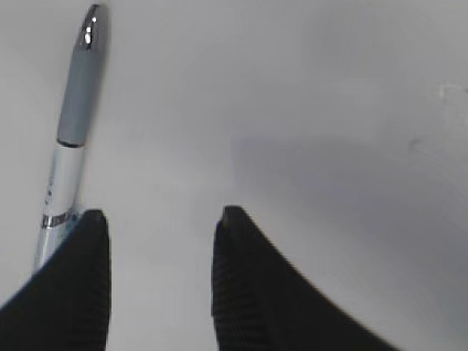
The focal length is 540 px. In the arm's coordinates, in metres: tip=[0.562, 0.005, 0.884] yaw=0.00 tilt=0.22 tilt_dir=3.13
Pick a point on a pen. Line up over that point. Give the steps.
Pen: pixel (76, 104)
Going straight down, the gripper lands at: (204, 80)
Error right in the image ≈ -0.048 m
Error up in the image ≈ -0.010 m
Image right, in the arm's axes = (cos(yaw), sin(yaw)) = (cos(0.00), sin(0.00)) = (1.000, 0.000)
Image up, in the arm's axes = (-sin(yaw), cos(yaw)) = (0.000, 1.000)
Move = error right × image right + error up × image up = -0.048 × (1.000, 0.000) + (-0.010) × (0.000, 1.000) = (-0.048, -0.010) m
Target = tip + move = (0.562, 0.005) + (-0.048, -0.010) = (0.514, -0.005) m
Length of the move = √((-0.048)² + (-0.010)²) = 0.049 m
Lined up to begin with (within 0.02 m)? 0.049 ≥ 0.02, so no
